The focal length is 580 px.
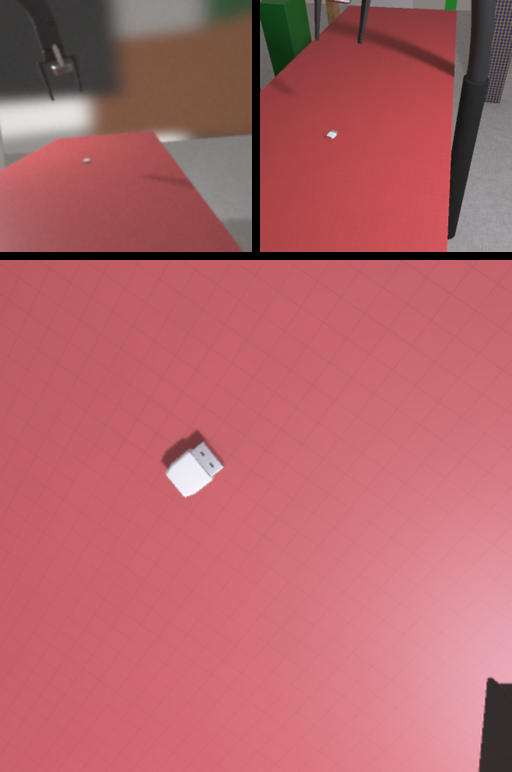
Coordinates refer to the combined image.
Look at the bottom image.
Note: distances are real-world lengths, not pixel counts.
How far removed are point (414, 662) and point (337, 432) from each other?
0.490ft

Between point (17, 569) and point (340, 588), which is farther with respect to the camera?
point (17, 569)

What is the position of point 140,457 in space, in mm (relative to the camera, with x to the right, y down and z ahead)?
(-71, -36, 348)

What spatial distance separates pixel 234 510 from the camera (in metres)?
0.351

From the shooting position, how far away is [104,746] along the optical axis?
42.1 centimetres

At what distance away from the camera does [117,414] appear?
0.342 metres

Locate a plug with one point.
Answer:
[193,469]

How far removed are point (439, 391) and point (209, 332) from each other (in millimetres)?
126

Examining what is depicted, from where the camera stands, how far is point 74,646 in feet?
1.303

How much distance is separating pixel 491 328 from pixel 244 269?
0.128m

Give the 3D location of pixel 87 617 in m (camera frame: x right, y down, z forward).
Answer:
(-0.116, 0.070, 0.389)

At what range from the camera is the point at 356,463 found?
0.334m

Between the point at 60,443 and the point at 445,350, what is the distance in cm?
22.5

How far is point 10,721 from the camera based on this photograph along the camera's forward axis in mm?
427

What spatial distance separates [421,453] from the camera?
32.8 cm

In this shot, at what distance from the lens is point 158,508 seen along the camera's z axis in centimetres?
35.7
